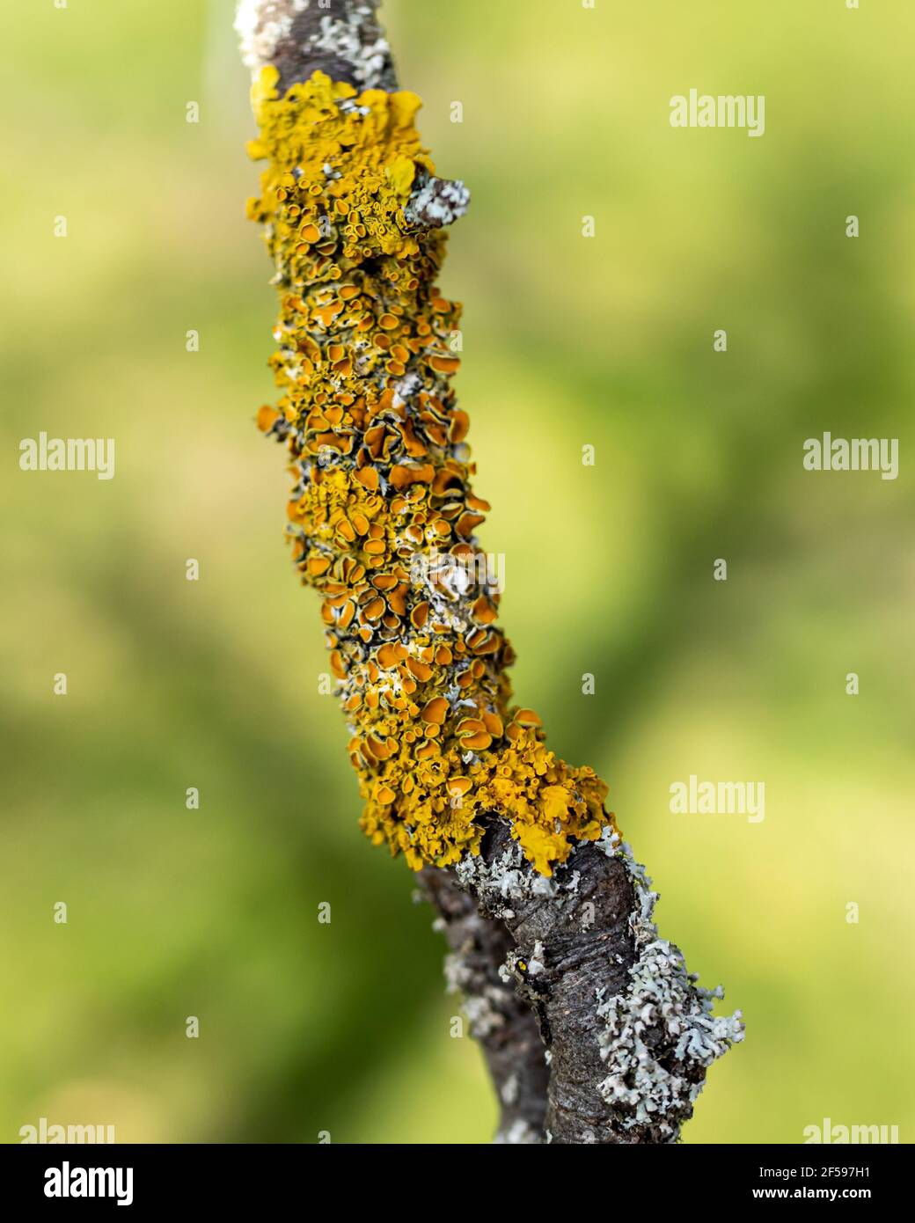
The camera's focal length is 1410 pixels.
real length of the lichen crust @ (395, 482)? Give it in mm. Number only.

63

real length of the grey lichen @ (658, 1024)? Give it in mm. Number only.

23

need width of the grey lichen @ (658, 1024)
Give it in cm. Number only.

1.0

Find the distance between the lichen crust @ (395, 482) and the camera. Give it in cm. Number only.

11.2

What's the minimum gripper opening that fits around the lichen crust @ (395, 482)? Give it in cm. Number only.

1.5

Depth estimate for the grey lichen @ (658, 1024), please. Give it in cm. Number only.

10.4

